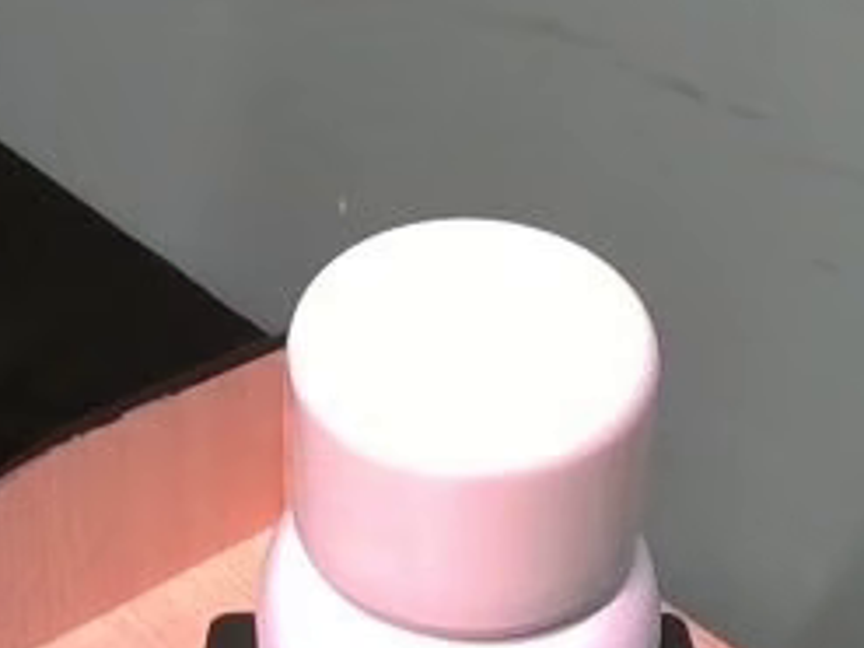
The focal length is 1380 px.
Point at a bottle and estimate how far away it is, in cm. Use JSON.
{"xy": [456, 597], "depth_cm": 11.8}
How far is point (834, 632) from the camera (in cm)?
40.8
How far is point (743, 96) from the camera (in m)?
0.38
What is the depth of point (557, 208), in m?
0.45
